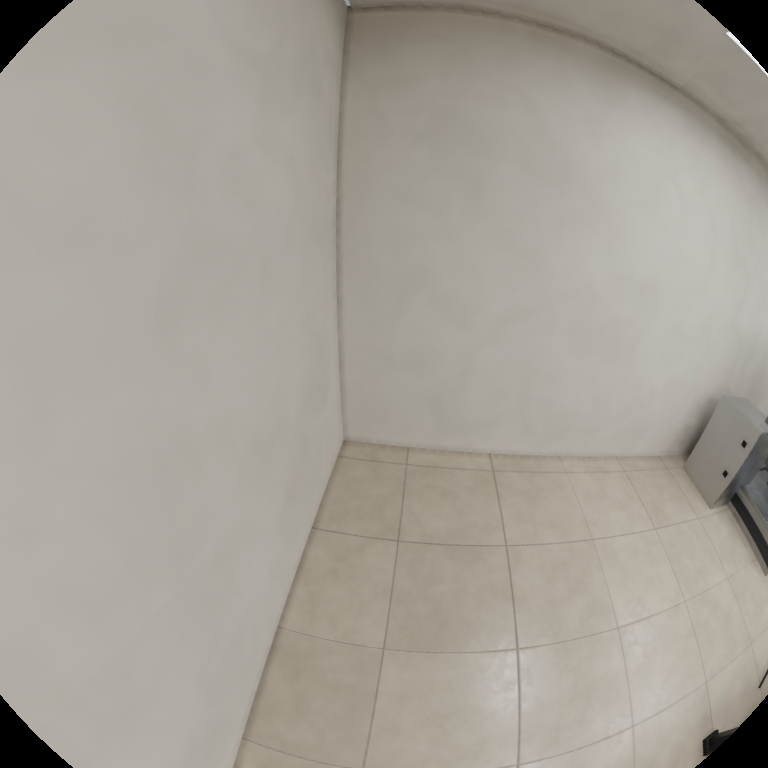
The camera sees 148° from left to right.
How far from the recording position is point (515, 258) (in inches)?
54.76

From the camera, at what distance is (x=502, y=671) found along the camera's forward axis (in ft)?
2.531

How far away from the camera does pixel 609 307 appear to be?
1.408 metres

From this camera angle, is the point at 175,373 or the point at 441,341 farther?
the point at 441,341

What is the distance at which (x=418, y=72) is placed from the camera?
931 mm

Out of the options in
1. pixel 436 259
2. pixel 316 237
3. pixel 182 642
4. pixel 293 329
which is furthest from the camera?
pixel 436 259

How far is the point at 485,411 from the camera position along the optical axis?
6.163ft

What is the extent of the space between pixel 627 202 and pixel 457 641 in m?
2.434

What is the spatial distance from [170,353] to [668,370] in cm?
274.7

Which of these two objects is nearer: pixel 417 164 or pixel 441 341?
pixel 417 164

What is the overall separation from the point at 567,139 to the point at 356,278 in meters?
1.466

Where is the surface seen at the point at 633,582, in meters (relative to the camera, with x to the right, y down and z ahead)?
(1.423, 1.132, 0.993)

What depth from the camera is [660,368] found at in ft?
4.957

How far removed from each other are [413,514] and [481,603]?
0.649 m

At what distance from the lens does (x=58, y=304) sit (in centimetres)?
21.8

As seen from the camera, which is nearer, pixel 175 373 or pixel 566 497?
pixel 175 373

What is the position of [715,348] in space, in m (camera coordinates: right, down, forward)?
(2.694, -0.289, 1.312)

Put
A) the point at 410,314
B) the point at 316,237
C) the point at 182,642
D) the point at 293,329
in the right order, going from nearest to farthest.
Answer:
the point at 182,642
the point at 293,329
the point at 316,237
the point at 410,314

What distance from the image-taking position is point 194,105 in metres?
0.326

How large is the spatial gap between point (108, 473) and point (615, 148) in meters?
2.379

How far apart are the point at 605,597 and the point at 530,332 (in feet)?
5.216

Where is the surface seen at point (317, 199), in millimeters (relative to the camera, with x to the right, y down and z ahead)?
(-292, -811, 1114)

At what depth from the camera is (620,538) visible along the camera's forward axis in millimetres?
1275
